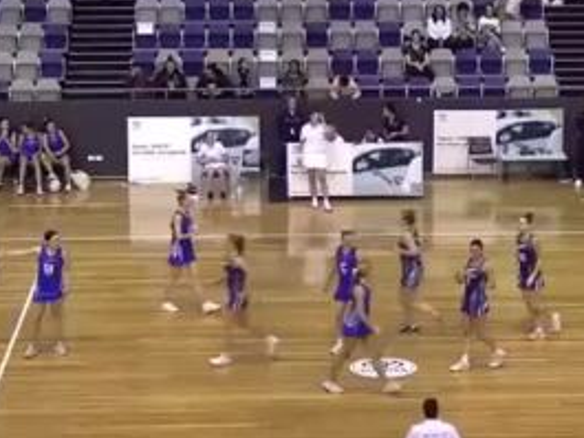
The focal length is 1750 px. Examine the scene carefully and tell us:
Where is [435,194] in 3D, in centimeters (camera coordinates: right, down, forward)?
(245, -41, 2978)

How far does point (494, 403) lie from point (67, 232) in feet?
34.0

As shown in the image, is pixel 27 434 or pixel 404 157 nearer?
pixel 27 434

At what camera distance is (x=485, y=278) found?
18946 mm

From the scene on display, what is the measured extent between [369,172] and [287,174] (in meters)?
1.37

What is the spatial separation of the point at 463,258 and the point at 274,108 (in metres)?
7.55

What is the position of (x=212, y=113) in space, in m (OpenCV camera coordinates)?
(-1.41, -1.89, 31.37)

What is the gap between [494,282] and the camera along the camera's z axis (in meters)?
23.2

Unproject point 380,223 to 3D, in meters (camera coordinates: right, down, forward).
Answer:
(1.38, 0.07, 27.31)

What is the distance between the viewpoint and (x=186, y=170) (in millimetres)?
31447

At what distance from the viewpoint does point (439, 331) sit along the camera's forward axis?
68.8ft

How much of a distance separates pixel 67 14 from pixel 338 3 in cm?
516

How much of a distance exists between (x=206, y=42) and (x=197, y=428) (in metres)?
16.6

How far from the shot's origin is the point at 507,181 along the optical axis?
31222 millimetres

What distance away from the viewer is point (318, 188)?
2913 cm

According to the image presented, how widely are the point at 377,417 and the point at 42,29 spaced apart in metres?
17.4

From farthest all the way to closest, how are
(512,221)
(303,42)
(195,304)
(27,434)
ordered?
(303,42), (512,221), (195,304), (27,434)

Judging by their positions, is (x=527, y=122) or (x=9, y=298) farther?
(x=527, y=122)

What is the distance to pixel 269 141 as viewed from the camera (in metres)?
31.3

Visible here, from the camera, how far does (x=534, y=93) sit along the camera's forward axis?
31826mm

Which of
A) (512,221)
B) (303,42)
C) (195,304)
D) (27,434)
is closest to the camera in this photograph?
(27,434)

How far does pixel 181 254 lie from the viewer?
21.5m

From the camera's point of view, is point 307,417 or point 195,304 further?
point 195,304
